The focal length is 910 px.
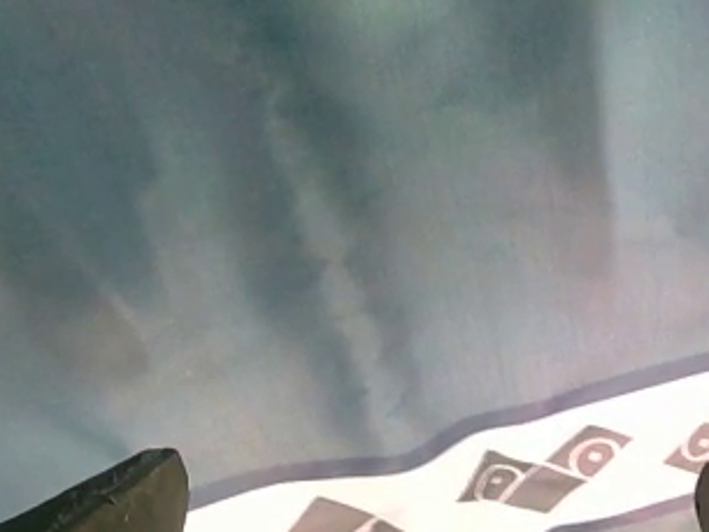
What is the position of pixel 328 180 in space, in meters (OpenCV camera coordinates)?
(-0.004, -0.013, 0.148)

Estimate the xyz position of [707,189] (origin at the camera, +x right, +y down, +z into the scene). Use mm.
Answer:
(64, -14, 160)

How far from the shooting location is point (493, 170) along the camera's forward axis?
0.151 meters

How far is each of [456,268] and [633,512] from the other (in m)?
0.102

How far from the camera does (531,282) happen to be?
6.62 inches

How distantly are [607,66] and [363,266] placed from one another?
52 millimetres

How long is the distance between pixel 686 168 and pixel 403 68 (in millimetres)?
56

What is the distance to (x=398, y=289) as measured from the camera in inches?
6.48

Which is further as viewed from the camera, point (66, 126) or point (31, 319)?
point (31, 319)

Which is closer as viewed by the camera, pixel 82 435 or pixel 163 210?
pixel 163 210

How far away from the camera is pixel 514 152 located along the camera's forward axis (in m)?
0.150

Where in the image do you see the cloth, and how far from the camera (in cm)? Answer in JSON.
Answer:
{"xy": [403, 142], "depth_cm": 14.5}

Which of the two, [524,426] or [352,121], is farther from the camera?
[524,426]

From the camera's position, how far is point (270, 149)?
0.143 metres

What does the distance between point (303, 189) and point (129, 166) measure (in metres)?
0.026

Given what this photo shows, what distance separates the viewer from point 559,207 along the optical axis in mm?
158

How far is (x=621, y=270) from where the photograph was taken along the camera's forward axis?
0.170 meters

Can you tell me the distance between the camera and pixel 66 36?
128 millimetres
